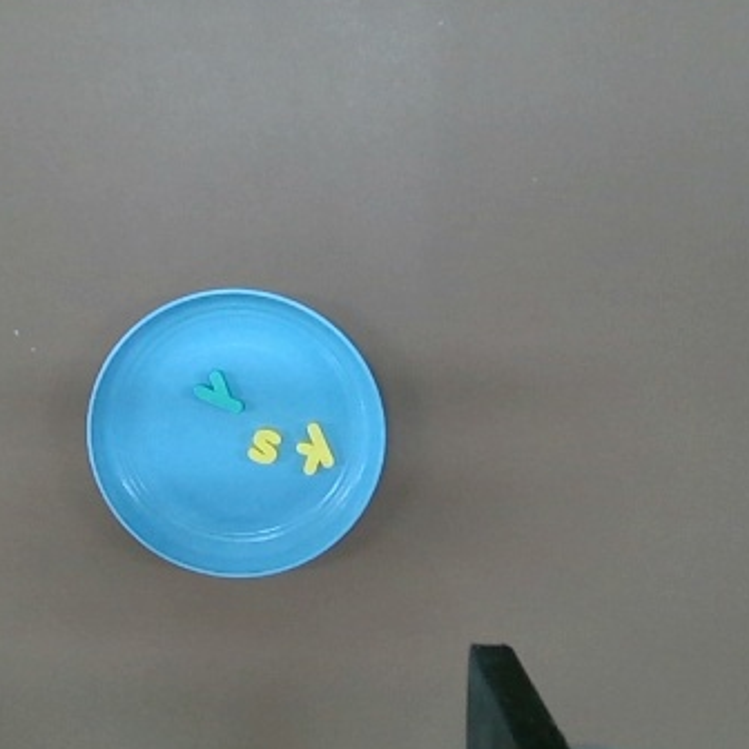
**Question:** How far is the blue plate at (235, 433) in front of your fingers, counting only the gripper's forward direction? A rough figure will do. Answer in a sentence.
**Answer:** Ignoring sideways offset, the blue plate at (235, 433) is ahead of the fingertips along the tool axis by 43 cm.

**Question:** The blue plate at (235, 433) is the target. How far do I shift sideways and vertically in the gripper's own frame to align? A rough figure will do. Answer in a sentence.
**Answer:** The in-plane displacement from the gripper axis to the blue plate at (235, 433) amounts to 1 cm left and 4 cm down.

